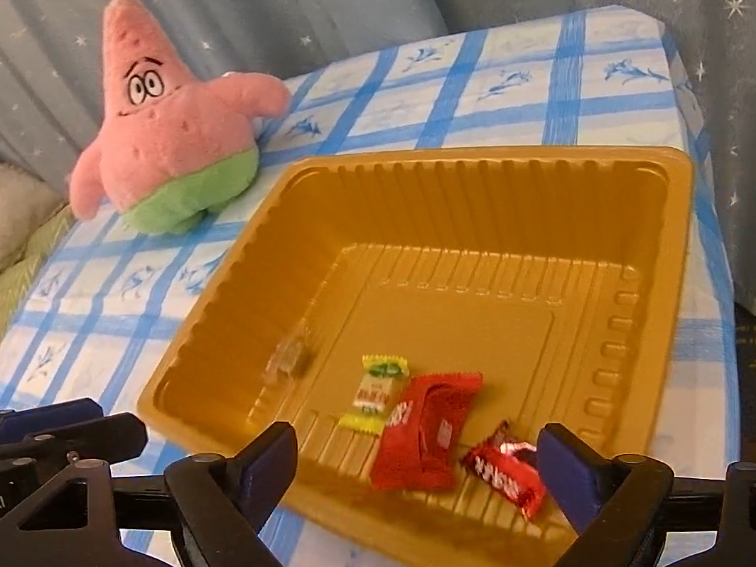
1. gripper aperture needed for the small red snack packet at (424,424)?
0.035 m
2. How long is the small red snack packet at (424,424), measured along its longest visible side?
0.060 m
3. Is it the orange plastic tray or the small red snack packet at (424,424) that's farther from the camera?
the orange plastic tray
